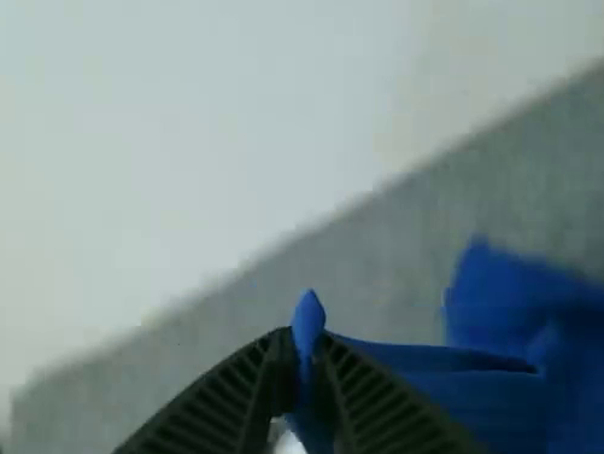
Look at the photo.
Guess how far the spot at pixel x=36, y=42 is from the lens. Use cm.
=> 40.1 cm
What's the distance to the spot at pixel x=287, y=188 from the camera position? Use cm.
=> 52.7 cm
How far off is the spot at pixel x=76, y=216 from whoever took this picture? Use cm.
=> 51.1 cm
